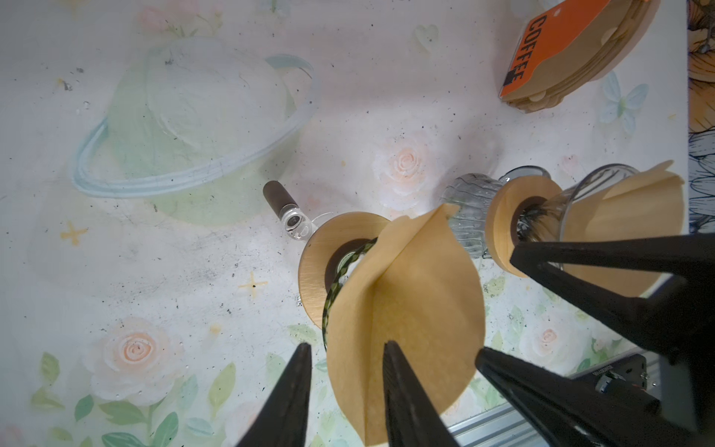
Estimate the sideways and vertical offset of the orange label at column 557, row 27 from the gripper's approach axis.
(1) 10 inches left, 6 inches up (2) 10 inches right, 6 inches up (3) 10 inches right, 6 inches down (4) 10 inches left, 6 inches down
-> (2) 10 inches right, 6 inches up
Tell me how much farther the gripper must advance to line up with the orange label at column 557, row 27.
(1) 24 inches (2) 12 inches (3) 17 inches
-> (2) 12 inches
